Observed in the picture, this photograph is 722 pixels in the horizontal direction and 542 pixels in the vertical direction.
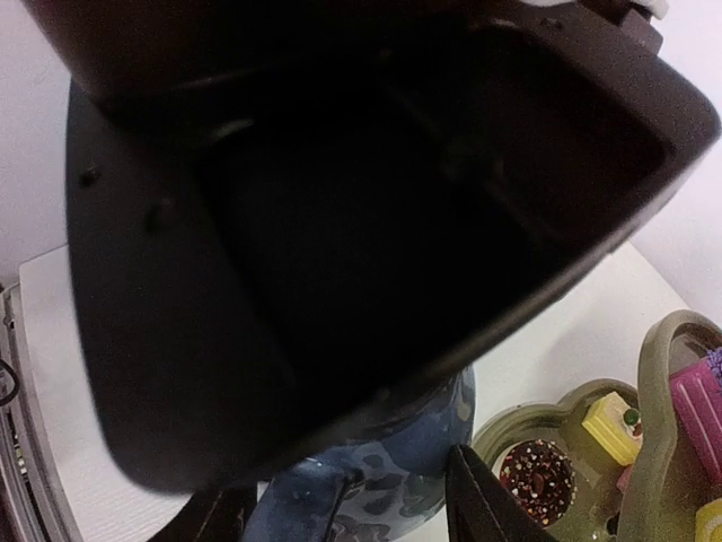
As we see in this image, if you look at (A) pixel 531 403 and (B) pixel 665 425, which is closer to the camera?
(B) pixel 665 425

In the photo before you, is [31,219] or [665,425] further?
[31,219]

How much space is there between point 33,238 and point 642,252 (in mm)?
768

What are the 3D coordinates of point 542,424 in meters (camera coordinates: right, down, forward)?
(0.152, 0.123, 0.272)

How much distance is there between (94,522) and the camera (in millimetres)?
177

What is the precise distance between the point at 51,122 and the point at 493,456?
0.418 meters

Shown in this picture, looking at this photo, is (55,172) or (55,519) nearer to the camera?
(55,519)

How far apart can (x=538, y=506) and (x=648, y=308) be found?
339 millimetres

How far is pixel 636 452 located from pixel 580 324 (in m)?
0.153

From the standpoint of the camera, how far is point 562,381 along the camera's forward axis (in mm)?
313

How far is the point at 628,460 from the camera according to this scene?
0.820 feet

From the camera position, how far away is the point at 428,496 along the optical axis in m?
0.084

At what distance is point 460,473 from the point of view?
77 millimetres

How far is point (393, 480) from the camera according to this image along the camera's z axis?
0.079m

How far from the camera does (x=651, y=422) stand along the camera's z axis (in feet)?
0.447

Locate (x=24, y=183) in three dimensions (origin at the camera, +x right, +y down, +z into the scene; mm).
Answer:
(-277, -74, 240)

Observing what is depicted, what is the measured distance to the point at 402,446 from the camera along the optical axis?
0.078 meters

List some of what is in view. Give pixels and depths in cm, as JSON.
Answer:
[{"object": "cup", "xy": [384, 475], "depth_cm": 7.9}]
